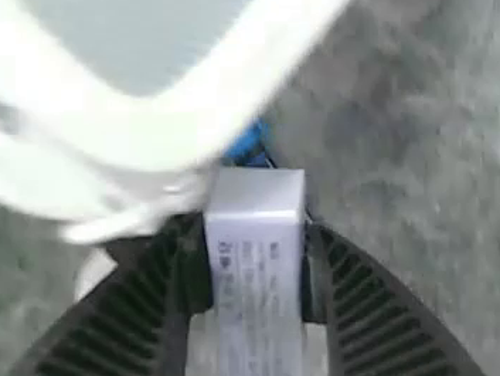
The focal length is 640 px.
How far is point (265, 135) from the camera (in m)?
0.217
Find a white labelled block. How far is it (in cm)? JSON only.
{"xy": [257, 341], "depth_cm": 13.0}
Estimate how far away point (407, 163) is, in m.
0.221
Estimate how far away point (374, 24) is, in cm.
22.1
